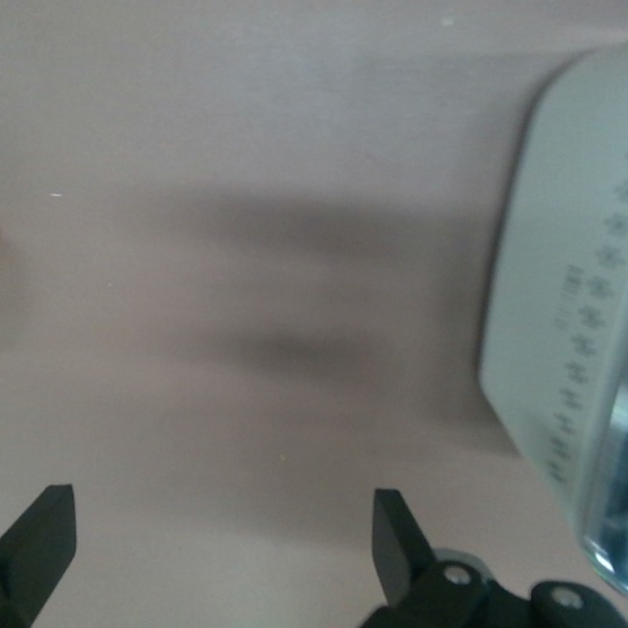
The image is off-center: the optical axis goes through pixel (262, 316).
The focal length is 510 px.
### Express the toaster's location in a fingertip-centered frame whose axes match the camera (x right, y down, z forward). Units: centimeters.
(15.5, -5.4, 6.4)

